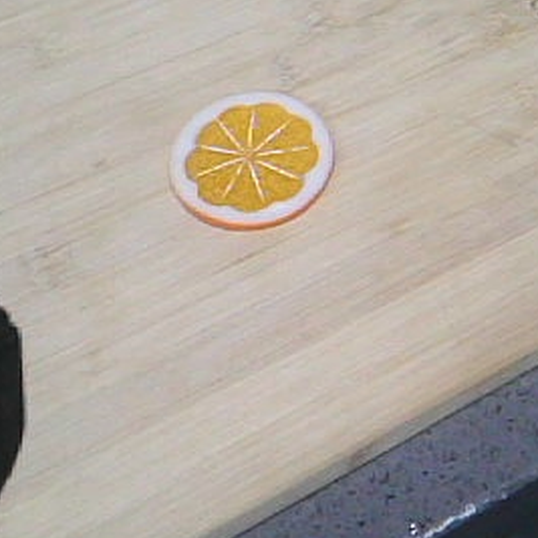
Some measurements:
- Could you tell me whether the thin orange slice at column 254, row 152 would fit into a gap 27 mm wide?
A) Yes
B) No
- B) No
- At what distance from the camera does the thin orange slice at column 254, row 152 appear?
A) 1551 mm
B) 348 mm
C) 735 mm
D) 165 mm
- B) 348 mm
